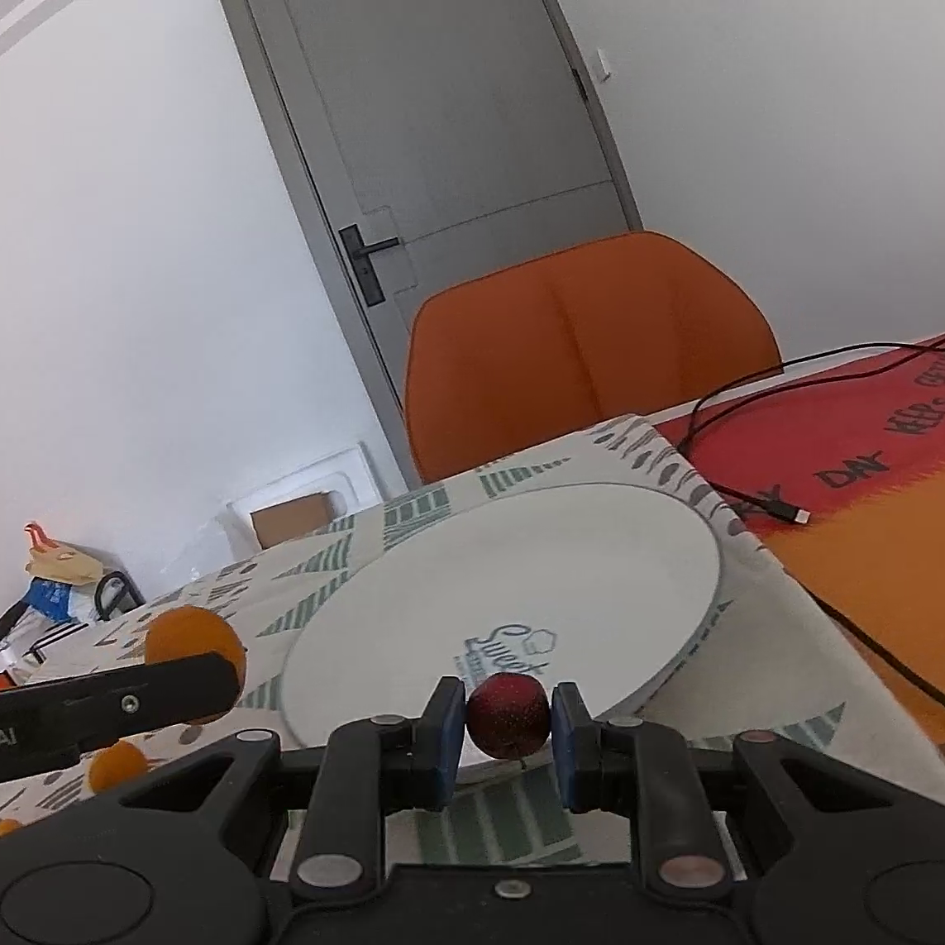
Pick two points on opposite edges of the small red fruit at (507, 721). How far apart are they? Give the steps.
True size ≈ 1.9 cm
Endpoints: (507, 672), (507, 759)
Size in the image = 759 − 672 = 87 px
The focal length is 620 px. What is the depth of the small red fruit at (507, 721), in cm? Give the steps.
Depth = focal length × true size / size in the image = 620 × 1.9 / 87 = 13.5 cm
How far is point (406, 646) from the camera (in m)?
0.310
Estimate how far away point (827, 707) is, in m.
0.191
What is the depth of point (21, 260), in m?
1.294
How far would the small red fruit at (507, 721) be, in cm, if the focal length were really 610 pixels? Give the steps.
Depth = focal length × true size / size in the image = 610 × 1.9 / 87 = 13.3 cm
